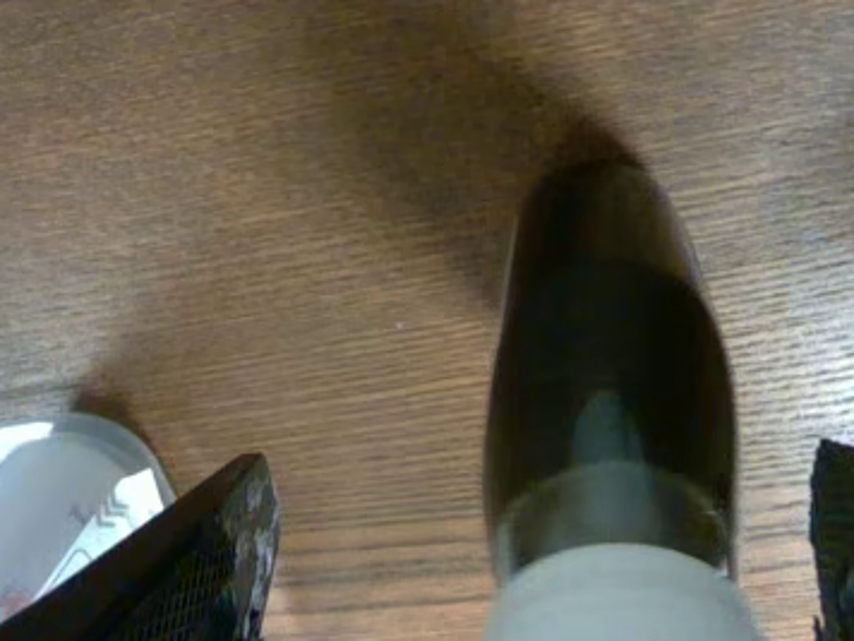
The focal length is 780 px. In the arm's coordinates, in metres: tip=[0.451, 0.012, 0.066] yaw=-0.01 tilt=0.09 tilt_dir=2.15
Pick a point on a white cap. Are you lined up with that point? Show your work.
White cap: at (608, 594)
Spot straight below the gripper: (511, 496)
Offset right in the image ≈ 0.011 m
Offset up in the image ≈ 0.007 m (measured parallel to the ground, though from here the point appears below the landing spot)
Image right, in the arm's axes = (cos(yaw), sin(yaw)) = (cos(-0.01), sin(-0.01)) = (1.000, -0.010)
Image up, in the arm's axes = (-sin(yaw), cos(yaw)) = (0.010, 1.000)
Move = offset right × image right + offset up × image up = 0.011 × (1.000, -0.010) + 0.007 × (0.010, 1.000) = (0.011, 0.007) m
New position = tip + move = (0.451, 0.012) + (0.011, 0.007) = (0.462, 0.019) m
Distance to move = √(0.011² + 0.007²) = 0.013 m
Lined up (within 0.02 m)? 0.013 < 0.02, so yes
